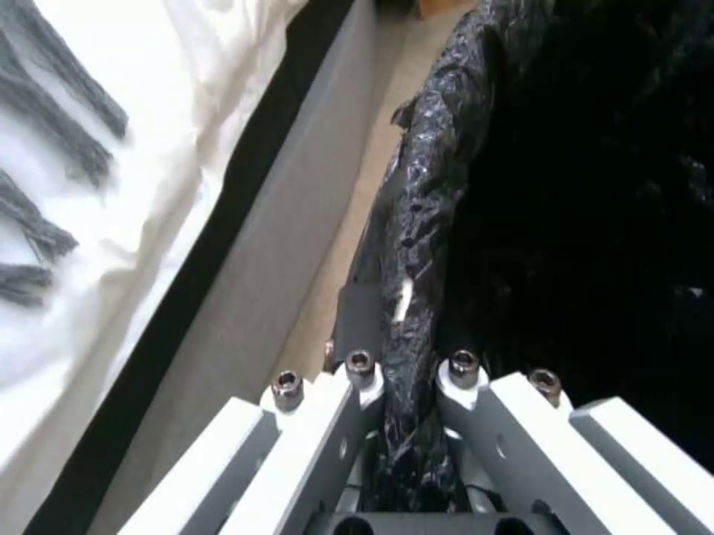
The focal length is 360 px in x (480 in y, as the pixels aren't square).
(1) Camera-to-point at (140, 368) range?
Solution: 39.5cm.
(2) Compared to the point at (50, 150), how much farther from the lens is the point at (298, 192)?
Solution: 38.4cm.
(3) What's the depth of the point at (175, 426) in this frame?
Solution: 47.5cm.
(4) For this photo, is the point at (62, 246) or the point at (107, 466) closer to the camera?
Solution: The point at (62, 246).
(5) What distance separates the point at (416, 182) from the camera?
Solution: 10.1cm.
